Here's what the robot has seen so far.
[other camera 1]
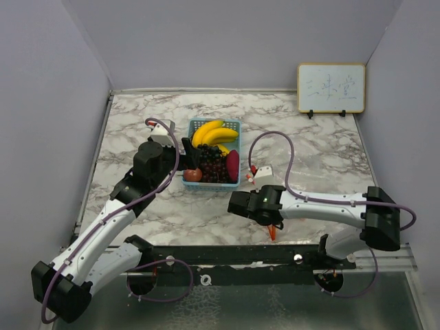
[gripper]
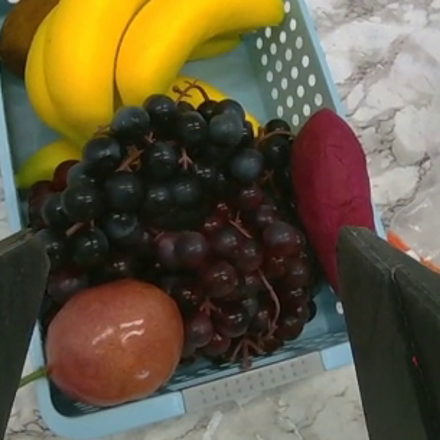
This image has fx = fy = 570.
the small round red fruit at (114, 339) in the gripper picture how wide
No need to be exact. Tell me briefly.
My estimate is 6 centimeters.
